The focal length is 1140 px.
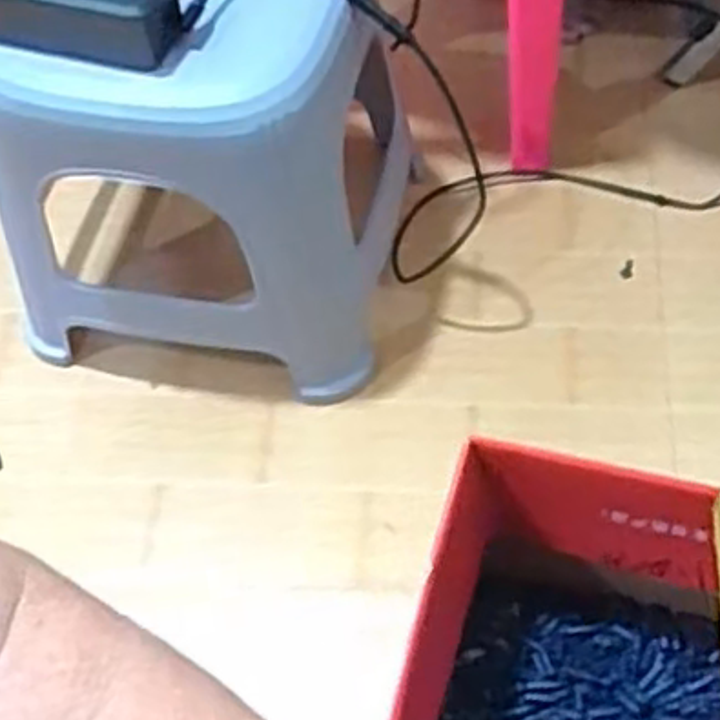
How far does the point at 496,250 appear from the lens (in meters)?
1.035

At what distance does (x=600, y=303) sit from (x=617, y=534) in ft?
1.091

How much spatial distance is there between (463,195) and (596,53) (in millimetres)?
245

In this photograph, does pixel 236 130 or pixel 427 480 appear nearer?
pixel 236 130

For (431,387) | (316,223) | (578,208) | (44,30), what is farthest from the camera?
(578,208)

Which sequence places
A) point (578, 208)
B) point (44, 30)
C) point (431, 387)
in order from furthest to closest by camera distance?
point (578, 208), point (431, 387), point (44, 30)

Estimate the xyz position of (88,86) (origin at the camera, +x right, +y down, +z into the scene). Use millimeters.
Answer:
(-183, -185, 786)

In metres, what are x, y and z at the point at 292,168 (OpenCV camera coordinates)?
(-0.048, -0.139, 0.829)

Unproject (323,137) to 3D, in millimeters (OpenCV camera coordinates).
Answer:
(-26, -163, 837)

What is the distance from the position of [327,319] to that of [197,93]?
0.229 meters

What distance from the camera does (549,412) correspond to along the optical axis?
3.138ft

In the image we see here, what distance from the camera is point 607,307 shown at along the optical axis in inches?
39.87

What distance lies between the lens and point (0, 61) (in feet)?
2.606

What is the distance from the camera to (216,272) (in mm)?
1088

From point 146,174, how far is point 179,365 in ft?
0.849

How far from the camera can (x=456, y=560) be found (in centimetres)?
69.7

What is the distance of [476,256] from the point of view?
1.029 metres

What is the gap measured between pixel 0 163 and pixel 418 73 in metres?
0.468

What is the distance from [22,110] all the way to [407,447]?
0.391 metres

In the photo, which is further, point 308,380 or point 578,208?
point 578,208

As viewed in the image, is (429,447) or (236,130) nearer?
(236,130)

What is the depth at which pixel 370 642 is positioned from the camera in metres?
0.831

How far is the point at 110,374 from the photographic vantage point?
1019 mm
